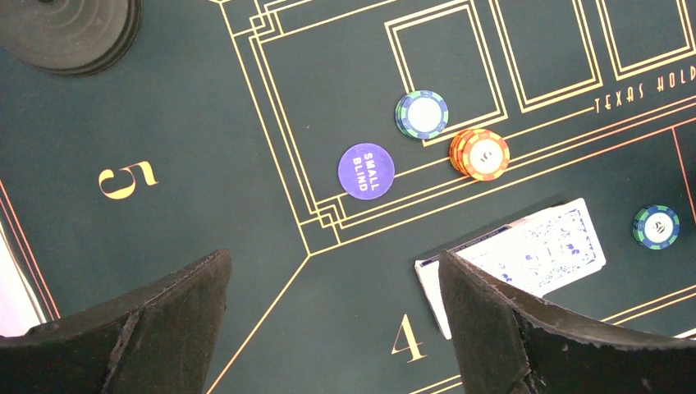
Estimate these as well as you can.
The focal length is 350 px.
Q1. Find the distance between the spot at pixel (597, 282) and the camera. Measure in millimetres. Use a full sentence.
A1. From the viewpoint of this photo, the spot at pixel (597, 282) is 321 mm away.

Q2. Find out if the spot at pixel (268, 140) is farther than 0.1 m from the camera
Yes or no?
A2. yes

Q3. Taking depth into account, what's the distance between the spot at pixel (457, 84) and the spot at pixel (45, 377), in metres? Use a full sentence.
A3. Between the spot at pixel (457, 84) and the spot at pixel (45, 377), the distance is 0.306 m.

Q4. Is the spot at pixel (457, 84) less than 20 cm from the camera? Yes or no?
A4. no

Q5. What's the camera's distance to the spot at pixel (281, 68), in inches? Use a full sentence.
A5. The depth of the spot at pixel (281, 68) is 11.3 in.

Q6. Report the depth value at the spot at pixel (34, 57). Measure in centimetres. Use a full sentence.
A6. Measured from the camera, the spot at pixel (34, 57) is 25.6 cm away.

